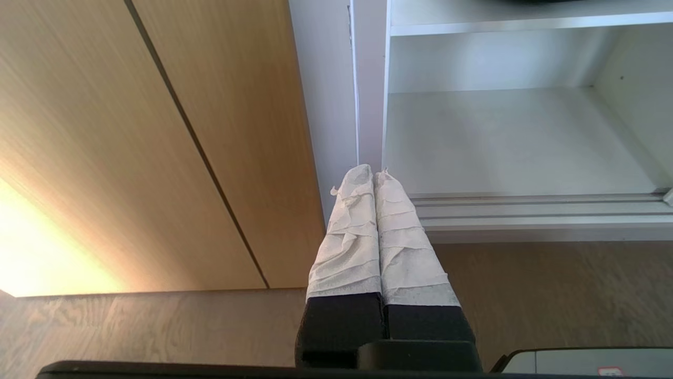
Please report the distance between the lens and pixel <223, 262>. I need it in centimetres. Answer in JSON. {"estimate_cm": 74.3}
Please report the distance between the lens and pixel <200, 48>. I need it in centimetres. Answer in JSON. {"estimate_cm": 38.1}
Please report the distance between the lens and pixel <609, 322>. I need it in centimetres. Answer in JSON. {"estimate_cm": 76.5}
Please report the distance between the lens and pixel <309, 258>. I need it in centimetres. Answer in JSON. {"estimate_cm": 73.9}
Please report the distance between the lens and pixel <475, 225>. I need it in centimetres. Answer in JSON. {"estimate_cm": 86.8}
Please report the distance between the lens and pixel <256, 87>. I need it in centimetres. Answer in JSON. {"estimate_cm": 42.0}
